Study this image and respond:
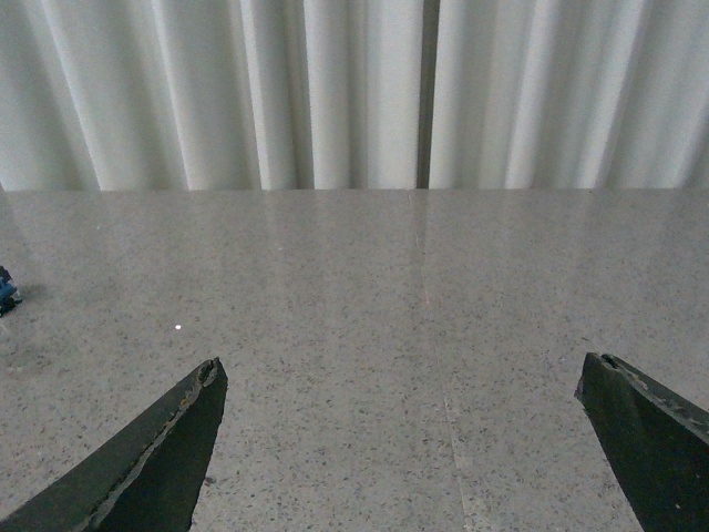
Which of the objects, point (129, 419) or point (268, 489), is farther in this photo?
point (129, 419)

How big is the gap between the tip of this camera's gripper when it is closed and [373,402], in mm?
212

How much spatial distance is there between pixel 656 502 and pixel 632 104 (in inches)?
28.09

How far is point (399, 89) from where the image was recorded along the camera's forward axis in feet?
2.034

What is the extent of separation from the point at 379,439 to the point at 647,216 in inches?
20.01

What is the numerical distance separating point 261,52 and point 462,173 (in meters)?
0.339

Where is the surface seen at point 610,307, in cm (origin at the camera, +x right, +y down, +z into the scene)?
(23.2, 3.3, 39.8)

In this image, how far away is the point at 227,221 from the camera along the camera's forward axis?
1.861 ft

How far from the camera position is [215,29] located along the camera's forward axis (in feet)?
1.963

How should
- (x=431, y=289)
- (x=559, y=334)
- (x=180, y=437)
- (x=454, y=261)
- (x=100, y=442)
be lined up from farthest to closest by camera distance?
(x=454, y=261), (x=431, y=289), (x=559, y=334), (x=100, y=442), (x=180, y=437)

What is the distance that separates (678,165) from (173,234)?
0.727m

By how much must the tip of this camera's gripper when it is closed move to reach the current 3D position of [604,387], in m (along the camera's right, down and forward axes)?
(0.045, 0.002, -0.008)

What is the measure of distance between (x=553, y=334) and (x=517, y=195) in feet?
1.079

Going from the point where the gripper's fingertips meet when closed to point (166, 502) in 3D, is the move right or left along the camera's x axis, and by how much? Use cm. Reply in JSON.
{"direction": "left", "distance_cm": 4.0}

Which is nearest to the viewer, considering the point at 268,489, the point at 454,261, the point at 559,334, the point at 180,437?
the point at 180,437

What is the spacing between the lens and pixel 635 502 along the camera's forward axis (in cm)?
8.5

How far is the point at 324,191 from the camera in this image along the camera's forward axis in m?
0.656

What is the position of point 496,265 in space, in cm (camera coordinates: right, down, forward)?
(14.9, -0.6, 46.4)

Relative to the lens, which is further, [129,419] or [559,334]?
[559,334]

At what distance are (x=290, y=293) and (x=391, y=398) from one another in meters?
0.158

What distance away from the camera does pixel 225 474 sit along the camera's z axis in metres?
0.255

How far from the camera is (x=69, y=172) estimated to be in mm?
698

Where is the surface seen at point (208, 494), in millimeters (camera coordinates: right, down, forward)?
(-82, 125, 245)

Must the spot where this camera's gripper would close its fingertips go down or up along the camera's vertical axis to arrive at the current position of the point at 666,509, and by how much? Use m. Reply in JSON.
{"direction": "down", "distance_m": 0.020}

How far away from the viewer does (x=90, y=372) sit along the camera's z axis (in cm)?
32.7

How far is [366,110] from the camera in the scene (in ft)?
2.140

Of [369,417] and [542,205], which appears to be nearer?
[369,417]
